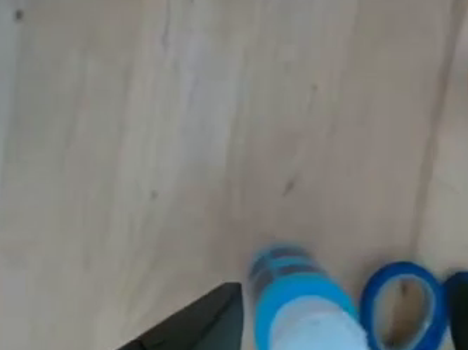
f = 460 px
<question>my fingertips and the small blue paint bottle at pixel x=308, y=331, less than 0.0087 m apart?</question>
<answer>Nope</answer>
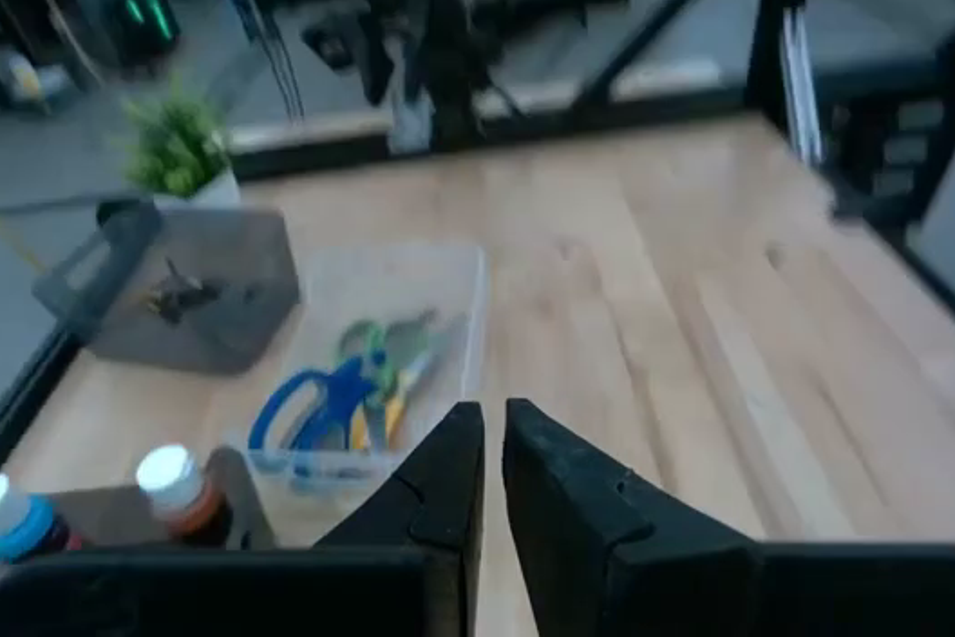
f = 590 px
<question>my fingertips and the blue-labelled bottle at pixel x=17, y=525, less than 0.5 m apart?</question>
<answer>Yep</answer>
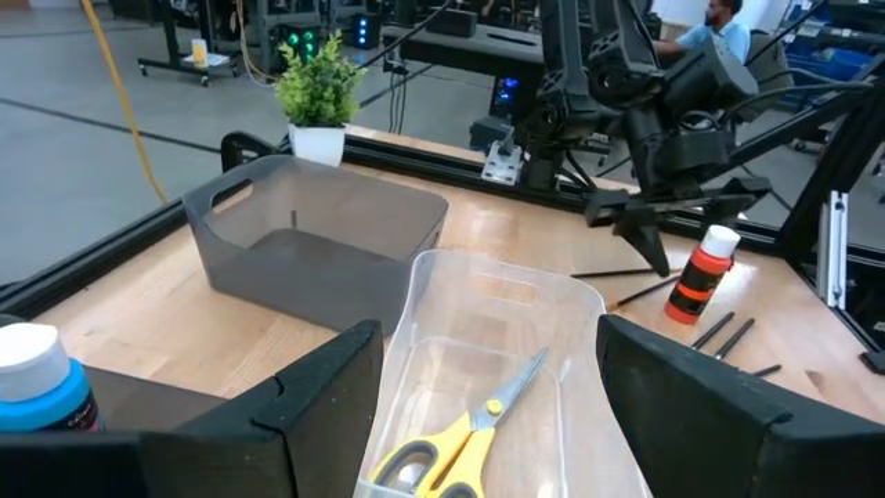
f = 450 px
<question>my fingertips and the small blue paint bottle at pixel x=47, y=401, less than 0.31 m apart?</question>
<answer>Yep</answer>
